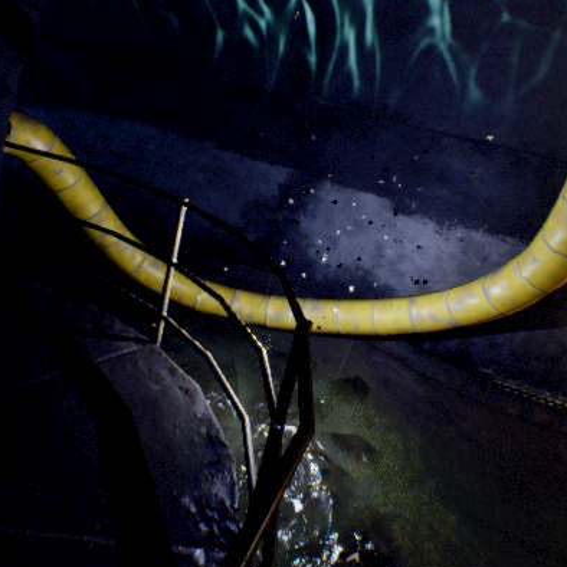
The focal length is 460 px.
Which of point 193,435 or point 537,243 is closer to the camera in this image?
point 193,435

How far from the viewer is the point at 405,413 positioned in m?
5.25

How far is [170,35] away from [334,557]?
619cm

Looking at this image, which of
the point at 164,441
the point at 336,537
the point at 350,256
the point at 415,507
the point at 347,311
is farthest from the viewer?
the point at 350,256

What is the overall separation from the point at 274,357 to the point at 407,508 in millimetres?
2070

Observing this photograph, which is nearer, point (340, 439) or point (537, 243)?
point (537, 243)

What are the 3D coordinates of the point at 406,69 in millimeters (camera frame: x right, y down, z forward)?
(1399, -2424, 4888)

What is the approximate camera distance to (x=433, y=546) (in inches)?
160

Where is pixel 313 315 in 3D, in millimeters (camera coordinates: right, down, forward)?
(375, 364, 5794)

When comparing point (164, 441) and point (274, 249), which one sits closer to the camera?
point (164, 441)

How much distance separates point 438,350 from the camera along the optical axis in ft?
18.4

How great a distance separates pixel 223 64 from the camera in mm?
6070

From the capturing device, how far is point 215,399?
15.4 ft

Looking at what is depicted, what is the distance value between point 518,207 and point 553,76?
1.34 meters

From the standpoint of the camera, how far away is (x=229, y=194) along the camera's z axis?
22.3 ft

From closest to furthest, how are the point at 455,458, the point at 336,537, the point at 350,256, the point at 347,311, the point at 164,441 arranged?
1. the point at 164,441
2. the point at 336,537
3. the point at 455,458
4. the point at 347,311
5. the point at 350,256

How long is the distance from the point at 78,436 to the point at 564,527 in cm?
418

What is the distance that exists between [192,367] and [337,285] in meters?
2.28

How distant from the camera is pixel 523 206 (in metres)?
4.72

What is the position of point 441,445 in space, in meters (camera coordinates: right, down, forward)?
(1.62, 1.61, 4.96)

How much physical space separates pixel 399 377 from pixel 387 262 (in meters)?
1.38

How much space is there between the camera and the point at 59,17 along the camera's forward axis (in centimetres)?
613

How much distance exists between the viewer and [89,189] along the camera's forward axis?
4951 mm
